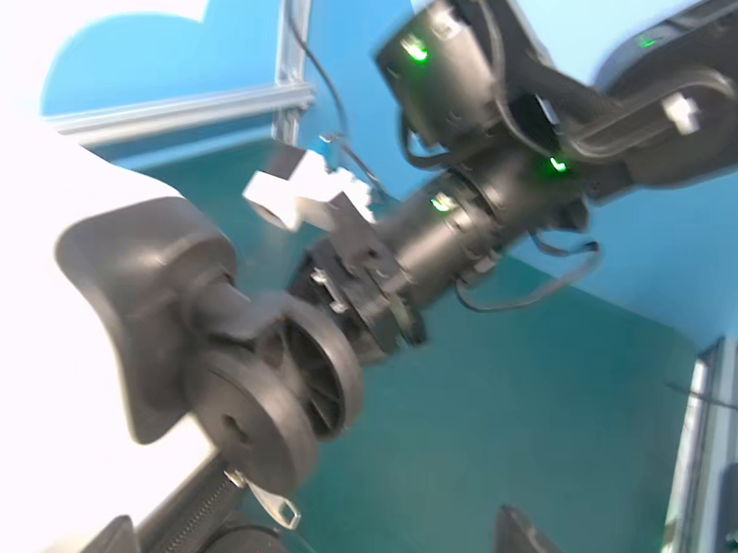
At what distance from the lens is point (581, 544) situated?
0.324m

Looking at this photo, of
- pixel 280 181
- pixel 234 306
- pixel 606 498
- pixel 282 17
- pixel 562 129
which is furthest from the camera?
pixel 282 17

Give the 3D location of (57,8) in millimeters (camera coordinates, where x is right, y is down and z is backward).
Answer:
(-340, -275, -427)

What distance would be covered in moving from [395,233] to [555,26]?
0.443m

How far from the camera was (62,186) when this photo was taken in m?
0.141

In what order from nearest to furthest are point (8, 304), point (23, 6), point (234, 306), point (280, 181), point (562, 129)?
point (8, 304)
point (234, 306)
point (562, 129)
point (280, 181)
point (23, 6)

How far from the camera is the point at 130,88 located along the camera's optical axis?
52.5 centimetres

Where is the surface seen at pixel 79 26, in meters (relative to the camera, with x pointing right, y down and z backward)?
(-0.332, -0.268, -0.451)

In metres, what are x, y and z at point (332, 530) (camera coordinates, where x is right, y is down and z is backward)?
(-0.026, 0.153, -0.285)

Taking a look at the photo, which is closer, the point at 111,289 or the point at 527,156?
the point at 111,289

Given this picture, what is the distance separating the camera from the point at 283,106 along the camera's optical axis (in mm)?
682

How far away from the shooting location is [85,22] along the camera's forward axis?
0.454 meters

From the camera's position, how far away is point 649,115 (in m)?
0.184

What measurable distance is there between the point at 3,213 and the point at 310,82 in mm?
644

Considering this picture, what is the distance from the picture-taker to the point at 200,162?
1.935 ft

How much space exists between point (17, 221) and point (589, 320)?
1.739 ft

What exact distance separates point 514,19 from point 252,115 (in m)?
0.556

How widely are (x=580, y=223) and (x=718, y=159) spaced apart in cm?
6.2

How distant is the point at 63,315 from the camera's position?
118 millimetres

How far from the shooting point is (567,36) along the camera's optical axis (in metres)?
0.523

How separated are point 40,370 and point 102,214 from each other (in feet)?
0.164

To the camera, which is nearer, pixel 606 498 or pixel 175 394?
pixel 175 394

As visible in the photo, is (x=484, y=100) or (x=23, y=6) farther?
(x=23, y=6)
